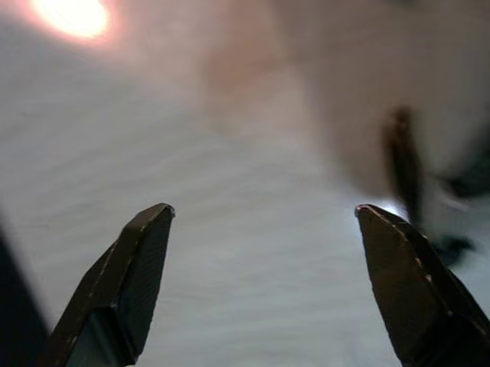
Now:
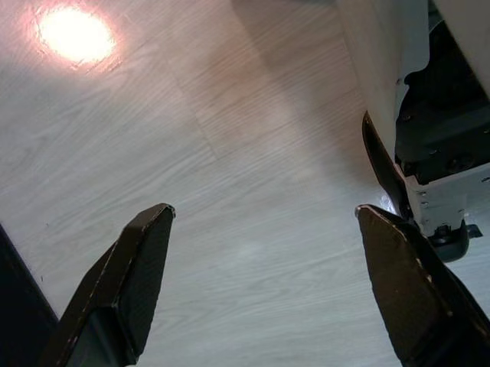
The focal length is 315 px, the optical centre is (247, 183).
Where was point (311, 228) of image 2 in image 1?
hidden
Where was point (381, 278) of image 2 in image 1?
on the gripper
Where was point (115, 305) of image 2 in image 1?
on the gripper
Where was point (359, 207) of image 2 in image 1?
on the gripper
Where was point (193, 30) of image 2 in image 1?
out of view
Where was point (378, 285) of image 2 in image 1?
on the gripper
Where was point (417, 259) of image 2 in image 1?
on the gripper
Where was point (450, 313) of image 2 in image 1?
on the gripper
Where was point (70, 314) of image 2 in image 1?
on the gripper
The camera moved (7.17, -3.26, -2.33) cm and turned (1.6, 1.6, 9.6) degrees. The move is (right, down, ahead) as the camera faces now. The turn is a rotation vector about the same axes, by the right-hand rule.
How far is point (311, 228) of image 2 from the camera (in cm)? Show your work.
Match in image 1: hidden, so can't triangulate
Depth by eye ~ 53.4 cm
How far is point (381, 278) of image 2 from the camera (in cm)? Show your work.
Match in image 1: it moves with the camera, so can't triangulate
Depth by eye ~ 8.9 cm
